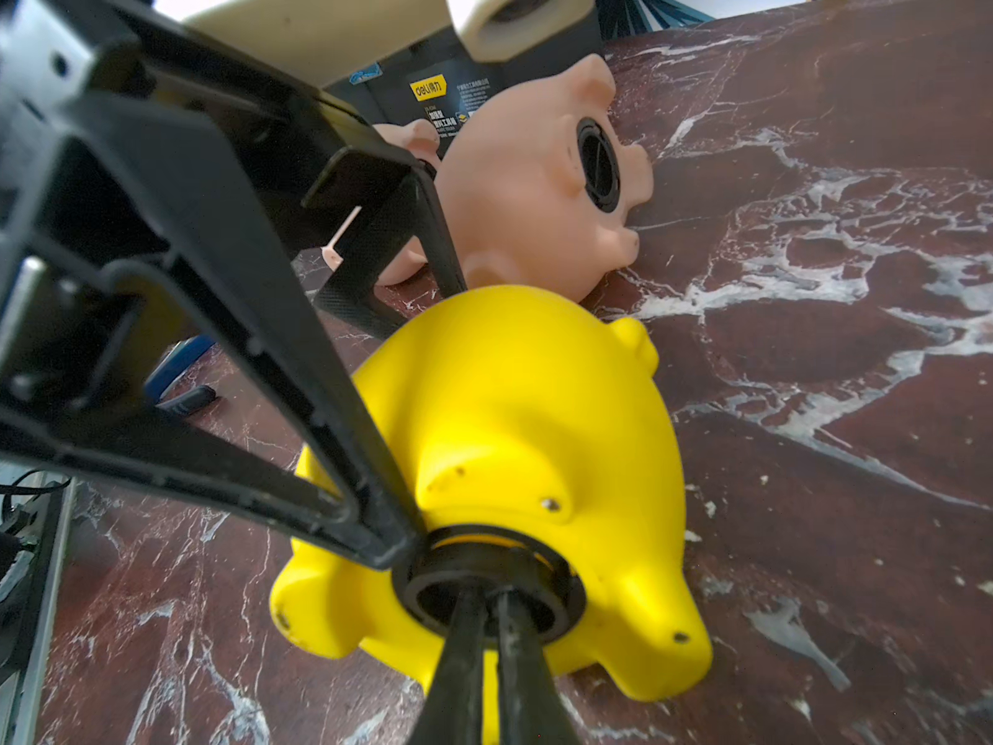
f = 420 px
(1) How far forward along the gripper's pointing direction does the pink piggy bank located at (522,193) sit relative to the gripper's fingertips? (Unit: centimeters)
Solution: 13.4cm
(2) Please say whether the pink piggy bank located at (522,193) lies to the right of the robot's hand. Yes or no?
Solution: yes
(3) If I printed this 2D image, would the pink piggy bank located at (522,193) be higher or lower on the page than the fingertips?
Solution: higher
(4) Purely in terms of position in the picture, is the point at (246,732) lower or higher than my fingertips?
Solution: lower
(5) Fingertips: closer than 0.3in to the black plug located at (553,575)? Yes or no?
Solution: no
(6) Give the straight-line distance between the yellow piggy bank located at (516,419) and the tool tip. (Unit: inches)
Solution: 1.8in
